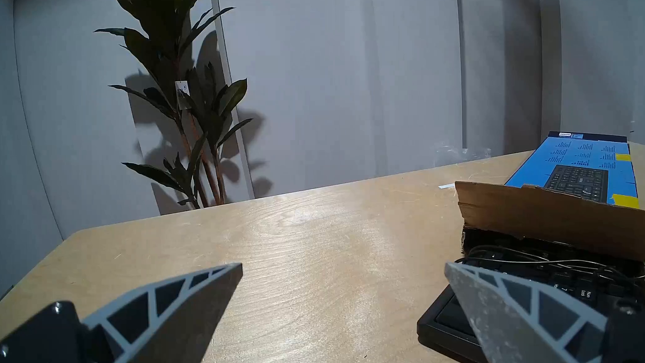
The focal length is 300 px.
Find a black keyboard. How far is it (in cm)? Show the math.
Position in the image: (588, 183)
Edges: (548, 178), (607, 186)
Span in pixels = √((607 - 548)² + (186 - 178)²) = 60 px
Actual span ≈ 7.2 cm
Distance from the camera = focal length · actual span / span in pixels = 300 · 7.2 / 60 = 36.0 cm
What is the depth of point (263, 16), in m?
1.58
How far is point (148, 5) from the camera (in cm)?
102.7
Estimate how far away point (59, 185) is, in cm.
156.7
